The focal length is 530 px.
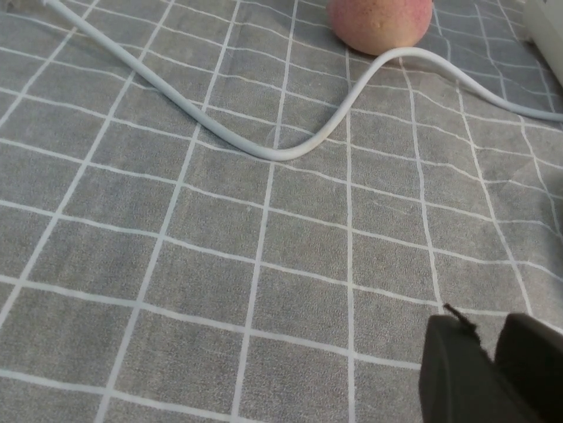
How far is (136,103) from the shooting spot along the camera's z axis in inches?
11.79

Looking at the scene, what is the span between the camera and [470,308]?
28.0 centimetres

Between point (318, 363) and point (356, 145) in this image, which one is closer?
point (318, 363)

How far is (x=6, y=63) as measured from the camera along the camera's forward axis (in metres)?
0.284

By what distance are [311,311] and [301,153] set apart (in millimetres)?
111

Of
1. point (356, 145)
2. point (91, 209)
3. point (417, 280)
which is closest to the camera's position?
point (91, 209)

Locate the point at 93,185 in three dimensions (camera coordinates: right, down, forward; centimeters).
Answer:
(-8.9, -1.2, 25.0)

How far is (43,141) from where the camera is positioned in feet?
0.842

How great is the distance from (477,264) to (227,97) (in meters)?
0.181

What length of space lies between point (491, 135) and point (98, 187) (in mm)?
299

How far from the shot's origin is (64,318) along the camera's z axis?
0.660 ft

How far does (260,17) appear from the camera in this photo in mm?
421

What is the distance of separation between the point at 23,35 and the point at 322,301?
0.744 ft

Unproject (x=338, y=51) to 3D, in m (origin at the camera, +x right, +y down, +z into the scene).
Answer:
(0.046, -0.128, 0.427)

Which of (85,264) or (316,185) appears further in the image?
(316,185)

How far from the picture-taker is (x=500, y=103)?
1.437 ft

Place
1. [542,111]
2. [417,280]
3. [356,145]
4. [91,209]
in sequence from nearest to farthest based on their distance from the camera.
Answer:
[91,209]
[417,280]
[356,145]
[542,111]

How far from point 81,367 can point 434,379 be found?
0.137 m

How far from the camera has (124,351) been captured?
20.1 centimetres

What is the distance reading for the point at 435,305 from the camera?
10.81 inches

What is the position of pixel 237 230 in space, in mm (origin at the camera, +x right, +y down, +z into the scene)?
(-22, 9, 262)

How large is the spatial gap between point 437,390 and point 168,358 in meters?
0.130
